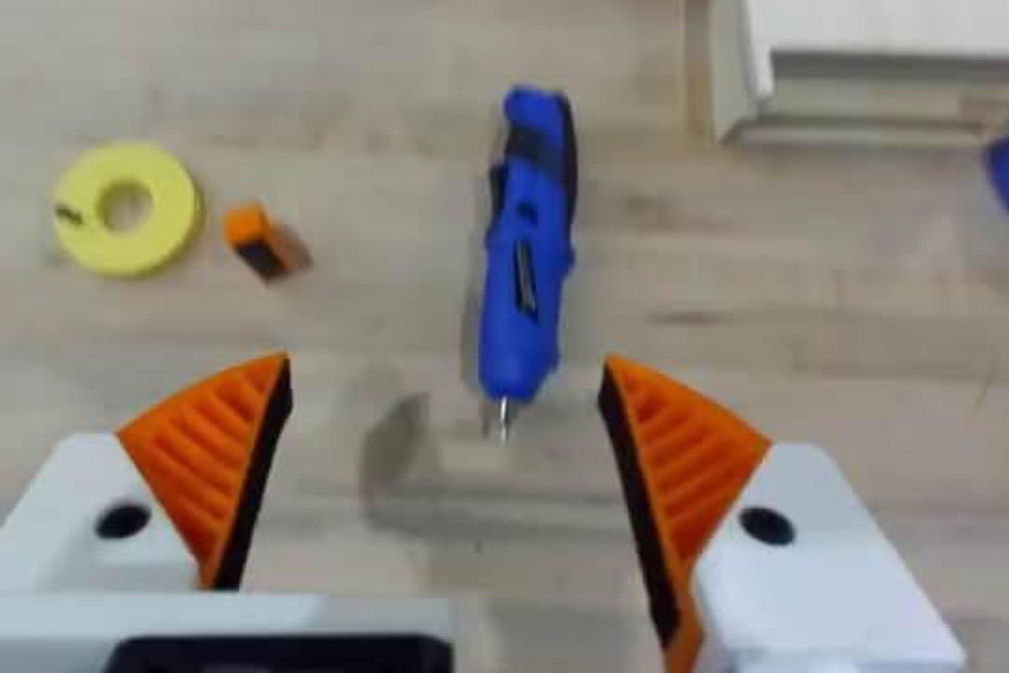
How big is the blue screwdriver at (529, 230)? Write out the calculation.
True span ≈ 19.7 cm
Endpoints: (520, 405), (537, 90)
Apparent span = sqrt((537 - 520)^2 + (405 - 90)^2) = 315 px
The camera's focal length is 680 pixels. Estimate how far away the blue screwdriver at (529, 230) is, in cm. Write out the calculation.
Depth = focal length * true span / apparent span = 680 * 19.7 / 315 = 42.5 cm
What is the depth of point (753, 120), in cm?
42.9
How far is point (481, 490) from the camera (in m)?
0.416
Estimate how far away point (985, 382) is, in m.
0.428
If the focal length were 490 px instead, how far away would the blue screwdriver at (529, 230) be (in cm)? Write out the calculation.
Depth = focal length * true span / apparent span = 490 * 19.7 / 315 = 30.6 cm
